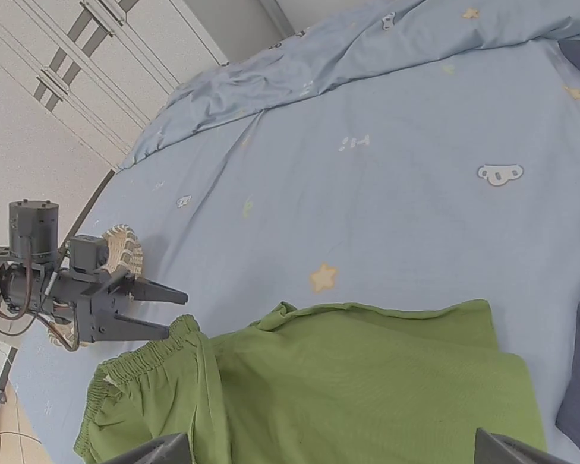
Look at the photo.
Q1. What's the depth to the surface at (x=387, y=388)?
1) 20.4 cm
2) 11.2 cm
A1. 1)

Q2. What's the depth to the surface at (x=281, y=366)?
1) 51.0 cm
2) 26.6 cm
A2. 2)

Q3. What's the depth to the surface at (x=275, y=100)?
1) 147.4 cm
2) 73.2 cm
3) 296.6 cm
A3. 2)

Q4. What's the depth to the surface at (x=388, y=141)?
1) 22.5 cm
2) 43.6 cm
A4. 2)

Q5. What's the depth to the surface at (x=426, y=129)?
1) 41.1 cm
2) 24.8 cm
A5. 1)

